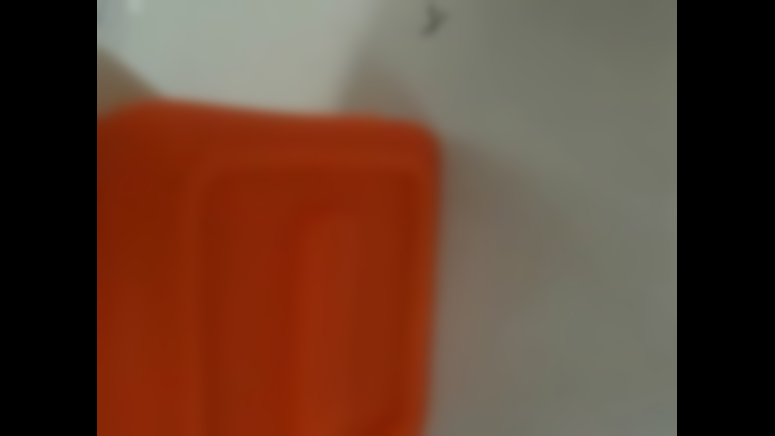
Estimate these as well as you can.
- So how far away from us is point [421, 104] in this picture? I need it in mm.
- About 80 millimetres.
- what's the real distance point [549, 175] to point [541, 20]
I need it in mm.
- About 18 millimetres.
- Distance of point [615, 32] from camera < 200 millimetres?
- Yes.
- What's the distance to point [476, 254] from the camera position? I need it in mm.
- About 76 millimetres.
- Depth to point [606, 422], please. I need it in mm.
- About 67 millimetres.
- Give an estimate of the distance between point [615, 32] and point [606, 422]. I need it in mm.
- About 44 millimetres.
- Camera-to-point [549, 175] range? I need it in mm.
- About 70 millimetres.
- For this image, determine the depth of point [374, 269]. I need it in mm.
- About 73 millimetres.
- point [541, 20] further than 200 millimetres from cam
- No.
